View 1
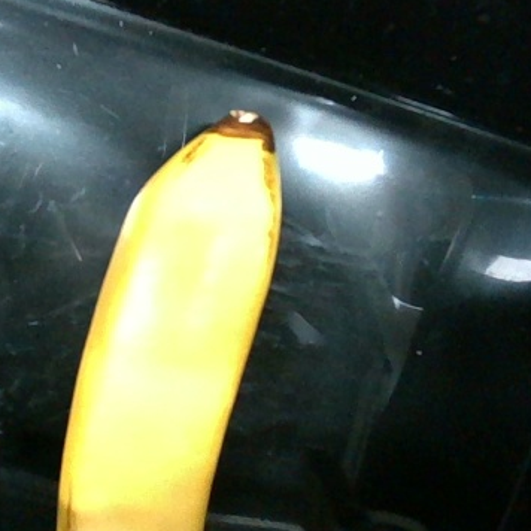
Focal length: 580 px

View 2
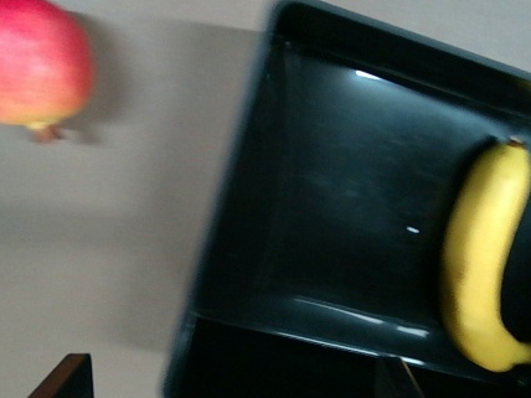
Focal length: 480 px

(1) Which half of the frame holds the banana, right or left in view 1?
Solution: left
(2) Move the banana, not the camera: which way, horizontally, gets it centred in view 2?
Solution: left
